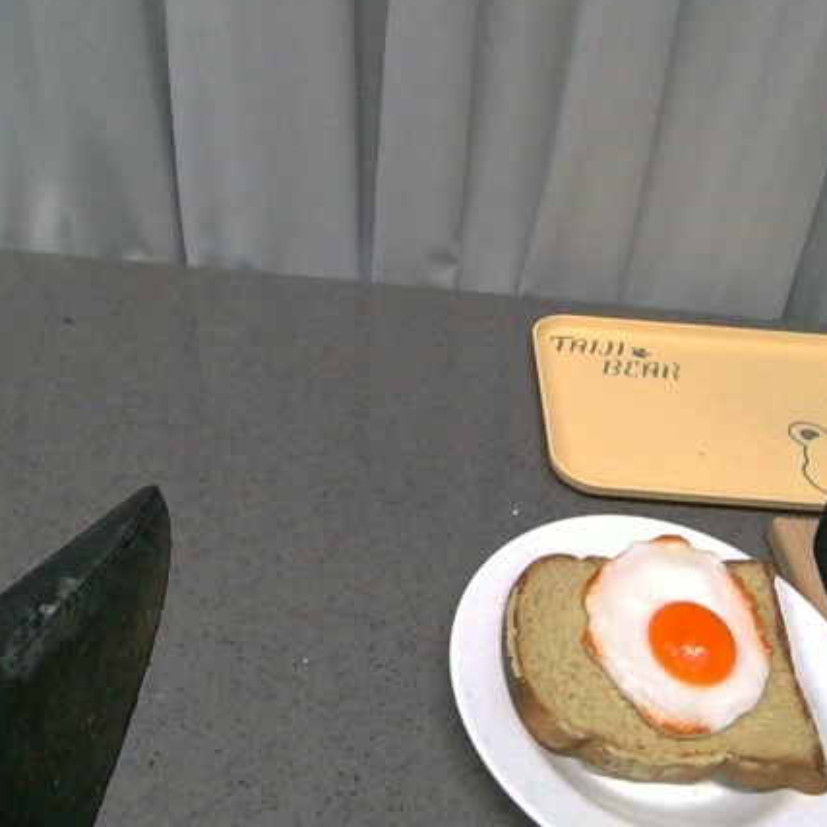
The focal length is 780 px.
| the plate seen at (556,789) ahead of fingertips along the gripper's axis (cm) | 11.4 |
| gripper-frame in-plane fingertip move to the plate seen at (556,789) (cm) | right 5.0; down 24.7 |
